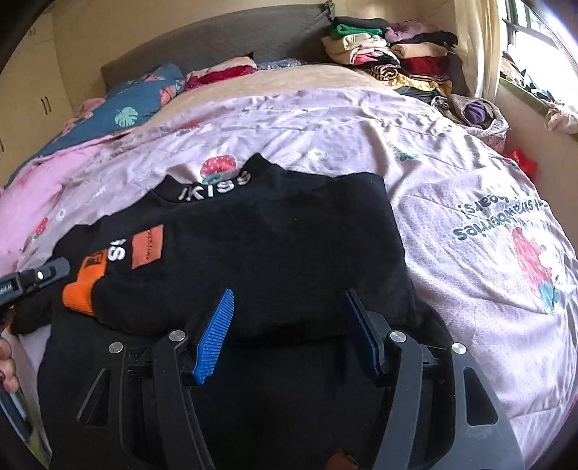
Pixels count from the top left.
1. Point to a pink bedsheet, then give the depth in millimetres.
(x=452, y=174), 245mm
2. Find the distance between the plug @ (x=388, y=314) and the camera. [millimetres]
No plug in this image.
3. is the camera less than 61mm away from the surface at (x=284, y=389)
Nope.
